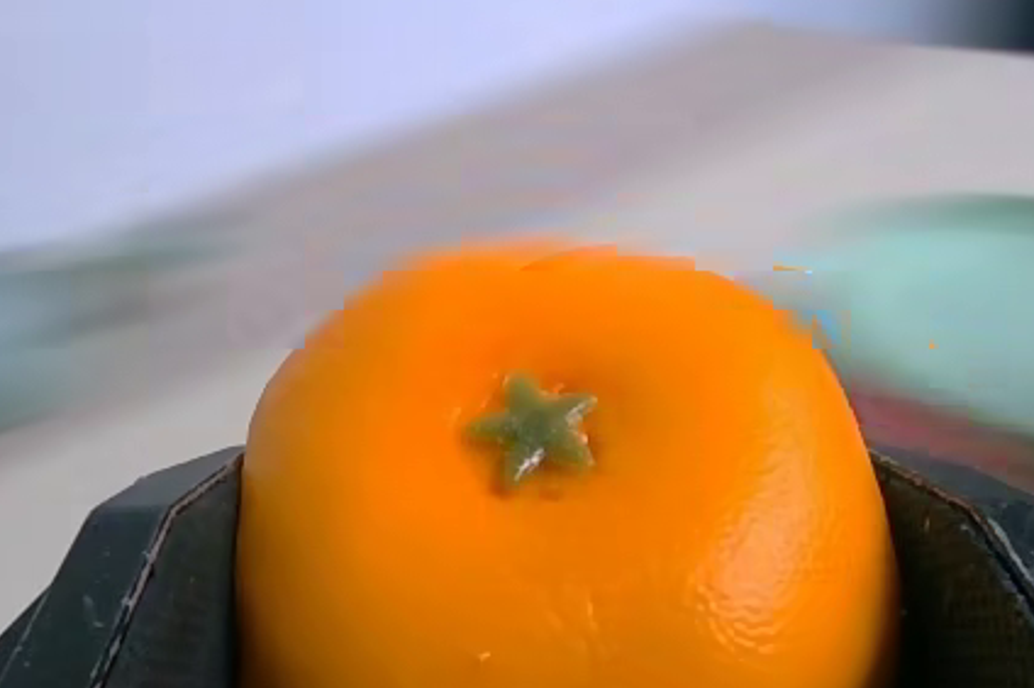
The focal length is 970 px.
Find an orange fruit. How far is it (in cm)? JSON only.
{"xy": [559, 611], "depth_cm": 7.2}
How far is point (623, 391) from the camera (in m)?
0.08
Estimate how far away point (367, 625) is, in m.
0.07
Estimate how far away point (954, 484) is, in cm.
7.9
